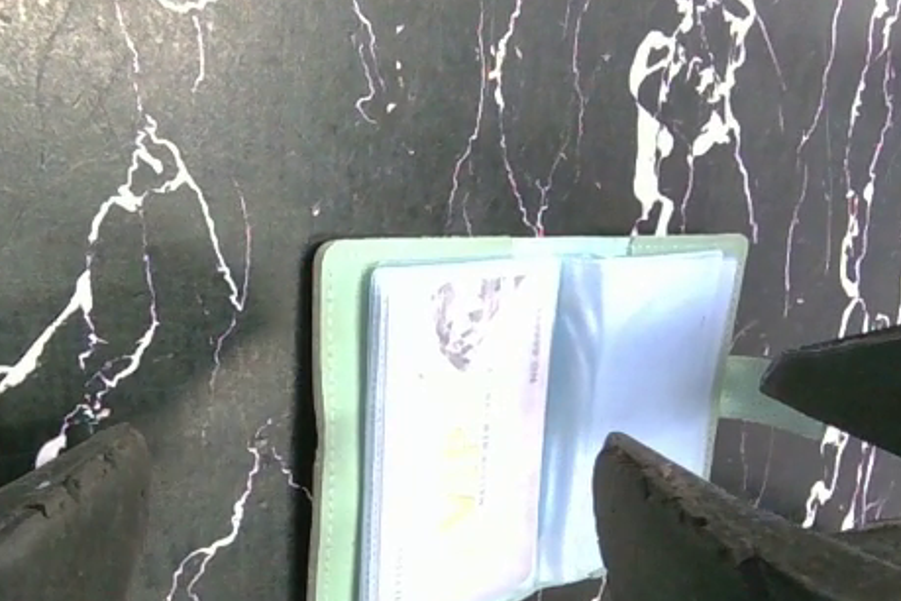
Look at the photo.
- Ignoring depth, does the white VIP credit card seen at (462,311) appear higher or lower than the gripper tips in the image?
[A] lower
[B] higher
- [B] higher
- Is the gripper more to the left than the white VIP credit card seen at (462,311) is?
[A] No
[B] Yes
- [B] Yes
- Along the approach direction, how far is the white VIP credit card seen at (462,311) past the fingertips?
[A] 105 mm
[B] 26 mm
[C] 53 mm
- [C] 53 mm
